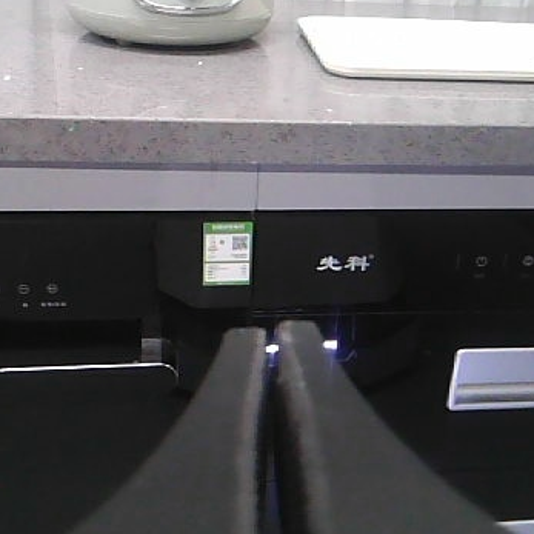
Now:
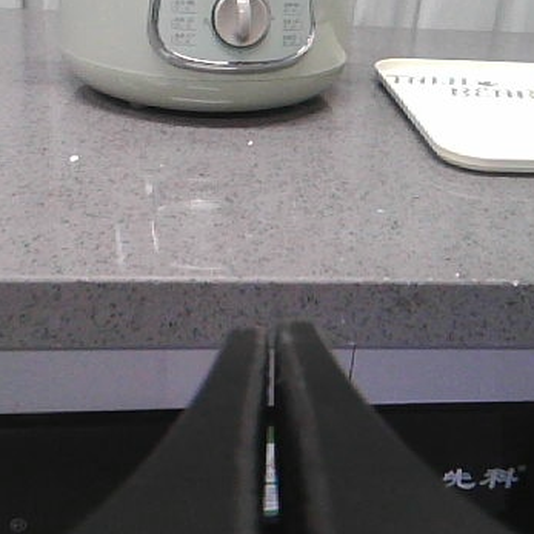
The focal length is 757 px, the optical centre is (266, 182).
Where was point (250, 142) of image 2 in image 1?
[200, 62]
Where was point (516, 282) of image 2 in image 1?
[350, 122]
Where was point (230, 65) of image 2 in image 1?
[185, 10]
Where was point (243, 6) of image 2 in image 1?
out of view
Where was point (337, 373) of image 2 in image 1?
on the gripper
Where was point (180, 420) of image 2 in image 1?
on the gripper
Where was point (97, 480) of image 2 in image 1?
[101, 257]
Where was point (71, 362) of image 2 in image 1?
[84, 174]
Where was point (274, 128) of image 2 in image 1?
[218, 56]
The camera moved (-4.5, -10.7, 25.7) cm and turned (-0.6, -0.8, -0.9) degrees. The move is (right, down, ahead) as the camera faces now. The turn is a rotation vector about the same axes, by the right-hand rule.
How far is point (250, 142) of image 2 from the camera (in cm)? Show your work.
Same point in image 1: (200, 62)
Lens distortion: small
Without the rotation = (200, 62) rotated by (0.6, 0.8, 0.9) degrees = (212, 53)
Disparity in y = 53 - 142 = -89 px
Pixels from centre = 53 - 182 = -129 px
Depth = (focal length · move down - pixels from centre · move ahead) / disparity = (757 · (-10.7) - (-129) · 25.7) / (-89) = (-8099.9 - (-3315.3)) / (-89) = -4784.6 / (-89) = 53.8 cm
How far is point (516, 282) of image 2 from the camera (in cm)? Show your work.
Same point in image 1: (350, 122)
Lens distortion: small
Without the rotation = (350, 122) rotated by (0.6, 0.8, 0.9) degrees = (362, 115)
Disparity in y = 115 - 282 = -167 px
Pixels from centre = 115 - 182 = -67 px
Depth = (focal length · move down - pixels from centre · move ahead) / disparity = (757 · (-10.7) - (-67) · 25.7) / (-167) = (-8099.9 - (-1721.9)) / (-167) = -6378 / (-167) = 38.2 cm
